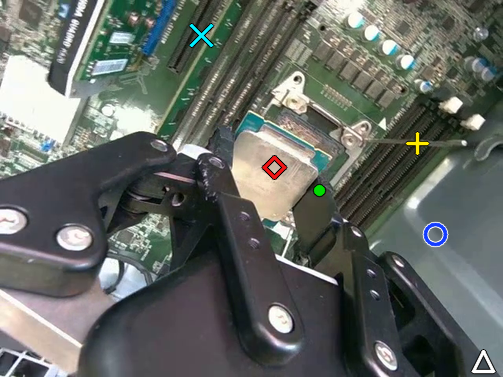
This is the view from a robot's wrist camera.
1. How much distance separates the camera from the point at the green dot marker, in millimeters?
Approximately 143mm
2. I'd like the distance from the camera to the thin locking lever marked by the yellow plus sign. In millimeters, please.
Approximately 210mm
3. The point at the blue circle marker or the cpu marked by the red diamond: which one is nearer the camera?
The cpu marked by the red diamond
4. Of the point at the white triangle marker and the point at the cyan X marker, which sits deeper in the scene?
The point at the cyan X marker
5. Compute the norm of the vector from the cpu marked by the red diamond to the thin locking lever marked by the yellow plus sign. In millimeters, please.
Approximately 125mm
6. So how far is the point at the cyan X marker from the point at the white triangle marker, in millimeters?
Approximately 194mm
